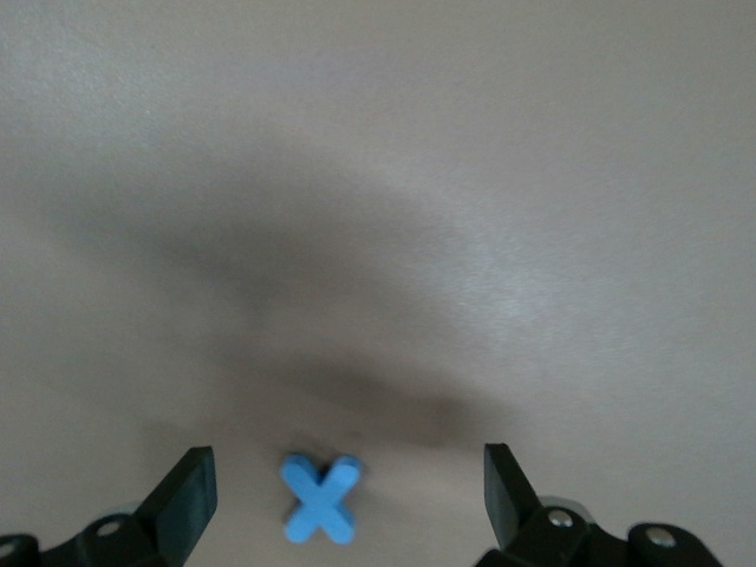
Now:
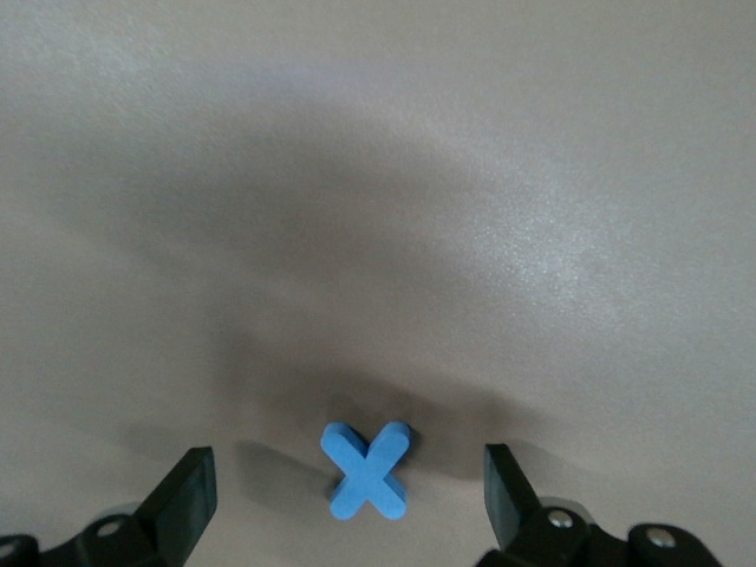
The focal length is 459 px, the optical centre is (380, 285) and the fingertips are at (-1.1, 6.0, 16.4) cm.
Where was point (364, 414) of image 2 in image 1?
[321, 446]
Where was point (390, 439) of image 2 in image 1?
[342, 471]
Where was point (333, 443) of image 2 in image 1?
[291, 472]
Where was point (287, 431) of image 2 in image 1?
[252, 459]
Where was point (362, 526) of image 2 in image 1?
[313, 549]
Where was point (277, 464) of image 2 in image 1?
[240, 489]
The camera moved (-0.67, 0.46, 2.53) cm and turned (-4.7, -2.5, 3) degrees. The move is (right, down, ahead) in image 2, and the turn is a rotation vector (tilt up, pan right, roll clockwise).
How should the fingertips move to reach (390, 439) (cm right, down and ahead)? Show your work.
Same point in image 1: (342, 471)
Lens distortion: small
Without the rotation = (342, 471) rotated by (4.7, 2.5, -3) degrees = (371, 429)
Shift in x = 371 - 390 = -19 px
Pixels from centre = 371 - 380 = -9 px
Depth = (focal length · move right - pixels from centre · move ahead) / shift = (459 · (-0.67) - (-9) · 2.53) / (-19) = (-307.53 - (-22.77)) / (-19) = -284.76 / (-19) = 15.0 cm
Right of the camera = (x - centre x) · depth / focal length = (390 - 380) · 15.0 / 459 = 0.3 cm
Down from the camera = (y - centre y) · depth / focal length = (439 - 285) · 15.0 / 459 = 5.0 cm
Offset = (right, down, depth) - fingertips = (0.3, 5.0, 15.0) - (-1.1, 6.0, 16.4) = (1.4, -1.0, -1.4) cm
Between the fingers? maybe
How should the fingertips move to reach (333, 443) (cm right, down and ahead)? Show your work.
Same point in image 1: (291, 472)
Lens distortion: small, but the shift is too small to rely on once the turn is undone
Depth by eye ≈ 14.6 cm
Right of the camera = (x - centre x) · depth / focal length = (333 - 380) · 14.6 / 459 = -1.5 cm
Down from the camera = (y - centre y) · depth / focal length = (443 - 285) · 14.6 / 459 = 5.0 cm
Offset = (right, down, depth) - fingertips = (-1.5, 5.0, 14.6) - (-1.1, 6.0, 16.4) = (-0.4, -1.0, -1.8) cm
Between the fingers? maybe
